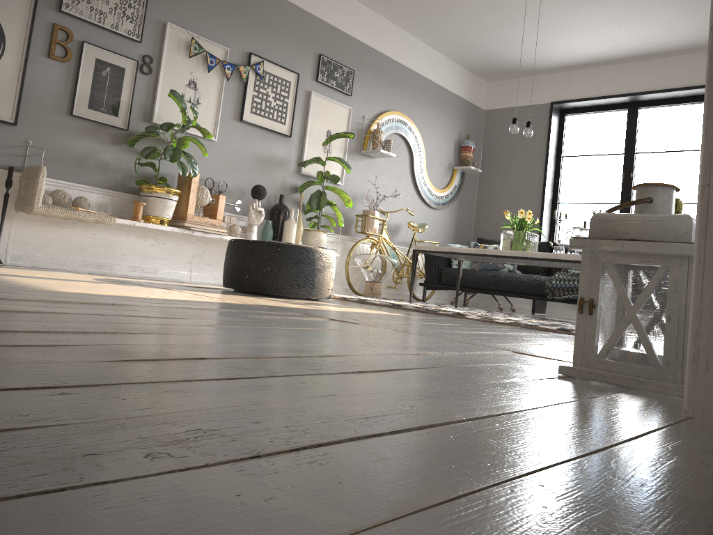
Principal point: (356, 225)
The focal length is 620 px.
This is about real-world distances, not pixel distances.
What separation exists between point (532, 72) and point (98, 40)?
5.30 m

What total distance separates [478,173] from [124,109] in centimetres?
498

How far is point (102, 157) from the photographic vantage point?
4394mm

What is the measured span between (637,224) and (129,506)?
4.21 ft

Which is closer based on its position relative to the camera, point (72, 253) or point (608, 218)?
point (608, 218)

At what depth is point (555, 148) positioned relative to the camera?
768 cm

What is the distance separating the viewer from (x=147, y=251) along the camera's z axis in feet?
15.3

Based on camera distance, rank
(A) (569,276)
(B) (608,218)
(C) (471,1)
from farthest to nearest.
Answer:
1. (C) (471,1)
2. (A) (569,276)
3. (B) (608,218)

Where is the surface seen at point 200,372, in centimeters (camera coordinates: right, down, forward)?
(-24, 22, 93)

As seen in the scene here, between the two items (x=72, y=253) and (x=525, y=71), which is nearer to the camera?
(x=72, y=253)

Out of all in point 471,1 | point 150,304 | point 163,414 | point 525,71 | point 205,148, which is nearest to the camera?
point 163,414

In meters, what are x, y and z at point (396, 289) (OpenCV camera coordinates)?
(0.45, 0.72, 6.96)

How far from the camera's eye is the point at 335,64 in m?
6.09

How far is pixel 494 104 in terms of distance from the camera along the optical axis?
8.19 metres

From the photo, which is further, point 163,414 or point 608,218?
point 608,218

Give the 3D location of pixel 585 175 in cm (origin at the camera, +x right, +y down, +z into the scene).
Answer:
(1453, -313, 3901)

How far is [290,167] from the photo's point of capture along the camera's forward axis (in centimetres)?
572

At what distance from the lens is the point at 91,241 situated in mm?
4348

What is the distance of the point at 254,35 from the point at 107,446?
206 inches

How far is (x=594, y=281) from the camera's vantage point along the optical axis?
1439mm

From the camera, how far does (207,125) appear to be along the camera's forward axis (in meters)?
5.01

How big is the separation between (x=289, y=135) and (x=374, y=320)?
335cm

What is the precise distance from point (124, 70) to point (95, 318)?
3436 mm
